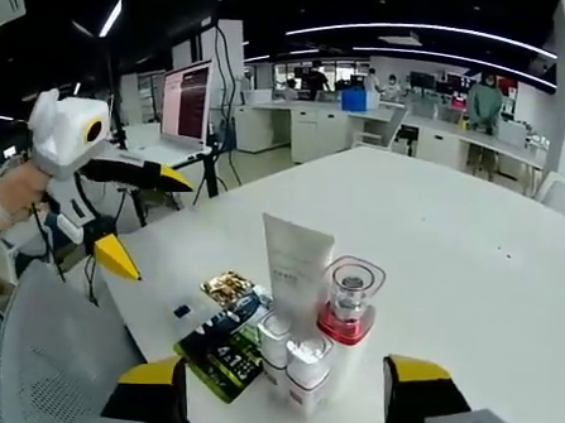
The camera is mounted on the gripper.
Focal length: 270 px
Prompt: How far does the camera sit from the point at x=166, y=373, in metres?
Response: approximately 0.081 metres

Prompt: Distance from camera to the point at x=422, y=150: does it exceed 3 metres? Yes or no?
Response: no

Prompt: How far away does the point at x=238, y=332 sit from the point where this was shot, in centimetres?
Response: approximately 30.7 centimetres

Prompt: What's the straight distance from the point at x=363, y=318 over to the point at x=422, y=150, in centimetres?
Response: approximately 233.4 centimetres

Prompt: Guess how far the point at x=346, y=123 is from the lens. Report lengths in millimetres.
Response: approximately 2591 millimetres

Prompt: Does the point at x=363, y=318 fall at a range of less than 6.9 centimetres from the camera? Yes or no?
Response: no

